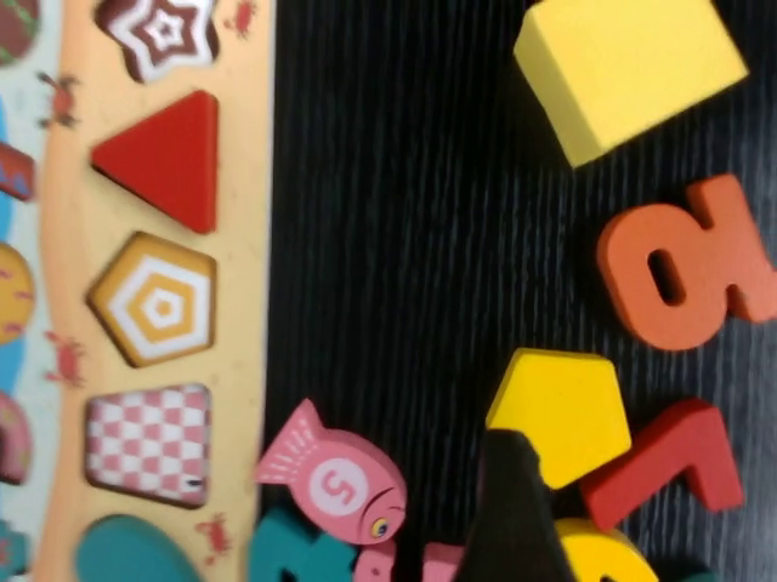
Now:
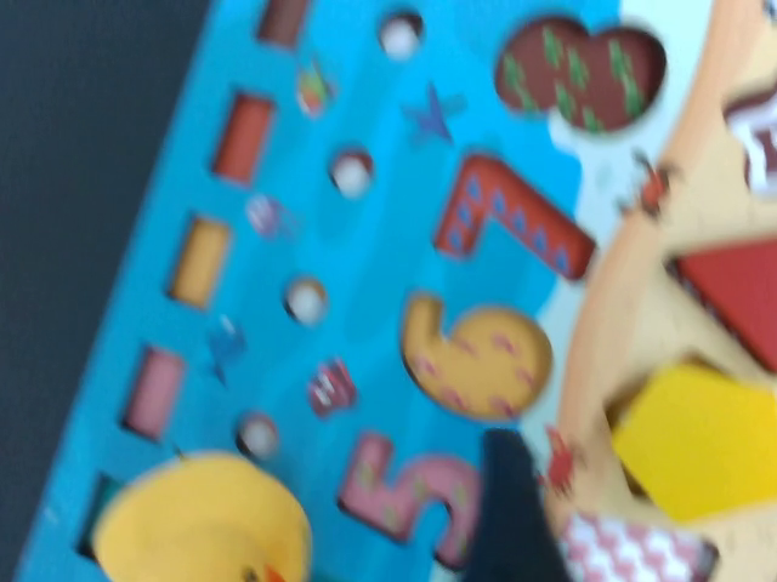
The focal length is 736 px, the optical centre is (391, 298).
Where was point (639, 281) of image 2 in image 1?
[75, 184]
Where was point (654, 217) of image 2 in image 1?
[69, 124]
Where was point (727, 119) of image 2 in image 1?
[103, 24]
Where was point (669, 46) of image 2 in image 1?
out of view
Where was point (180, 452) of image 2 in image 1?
out of view
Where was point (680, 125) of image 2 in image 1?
[65, 38]
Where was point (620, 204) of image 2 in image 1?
[40, 120]
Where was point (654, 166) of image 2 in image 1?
[56, 80]
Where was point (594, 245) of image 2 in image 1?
[32, 163]
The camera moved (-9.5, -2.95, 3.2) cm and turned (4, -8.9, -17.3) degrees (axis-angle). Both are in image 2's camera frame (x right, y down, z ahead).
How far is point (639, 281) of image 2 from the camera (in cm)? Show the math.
Match in image 1: (75, 184)
Lens distortion: small
Corrected for the turn = (75, 184) rotated by (-4, 8.9, 17.3) degrees = (241, 173)
Parallax in x = 241 - 639 = -398 px
Pixels from centre = 241 - 391 = -150 px
Depth = (focal length × move right - pixels from centre × move ahead) / parallax = (736 × (-9.5) - (-150) × 3.2) / (-398) = (-6992 - (-480)) / (-398) = -6512 / (-398) = 16.4 cm
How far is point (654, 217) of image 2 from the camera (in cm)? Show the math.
Match in image 1: (69, 124)
Lens distortion: small
Corrected for the turn = (69, 124) rotated by (-4, 8.9, 17.3) degrees = (253, 118)
Parallax in x = 253 - 654 = -401 px
Pixels from centre = 253 - 391 = -138 px
Depth = (focal length × move right - pixels from centre × move ahead) / parallax = (736 × (-9.5) - (-138) × 3.2) / (-401) = (-6992 - (-441.6)) / (-401) = -6550.4 / (-401) = 16.3 cm
